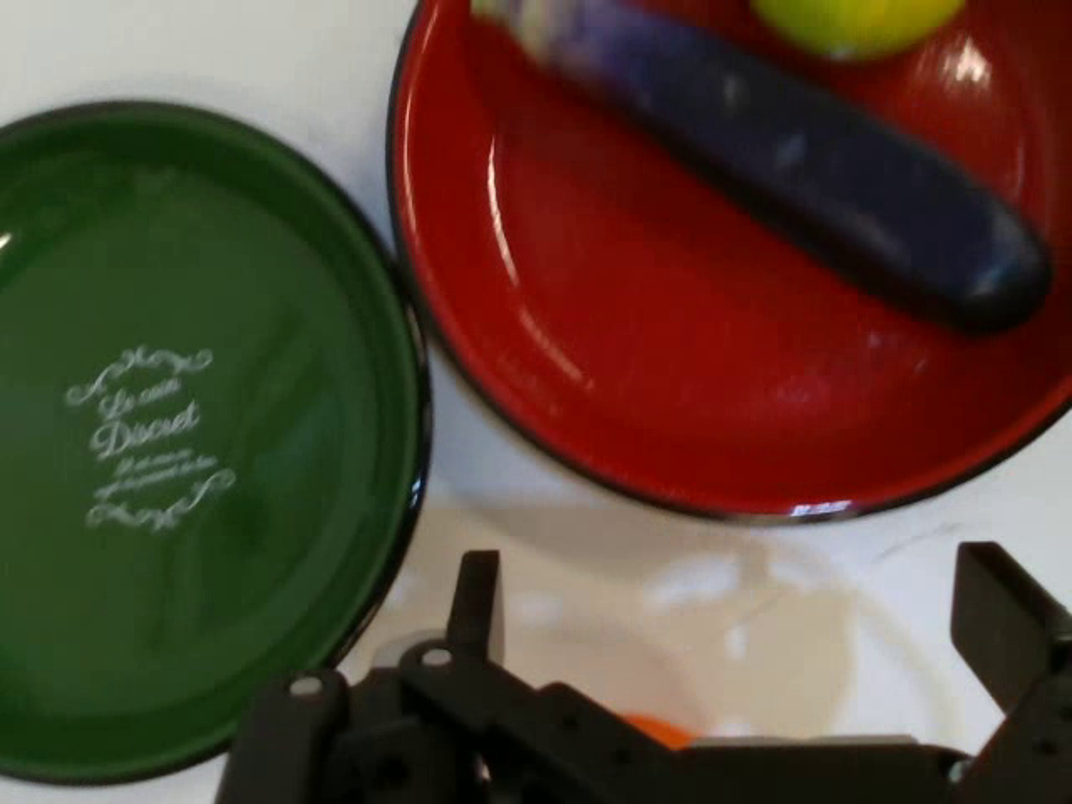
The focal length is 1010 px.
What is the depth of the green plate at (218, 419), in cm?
33.2
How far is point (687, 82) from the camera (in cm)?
32.5
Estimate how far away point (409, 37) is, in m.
0.34
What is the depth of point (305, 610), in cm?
33.8
